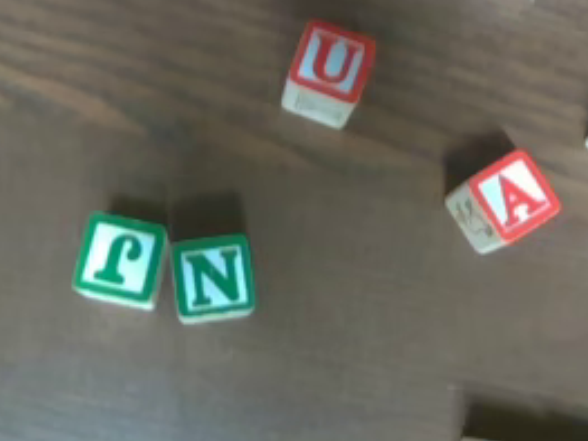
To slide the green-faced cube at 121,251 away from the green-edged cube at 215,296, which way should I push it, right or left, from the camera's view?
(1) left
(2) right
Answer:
1
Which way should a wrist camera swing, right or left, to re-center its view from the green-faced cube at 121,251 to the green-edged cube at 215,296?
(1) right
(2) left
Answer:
1
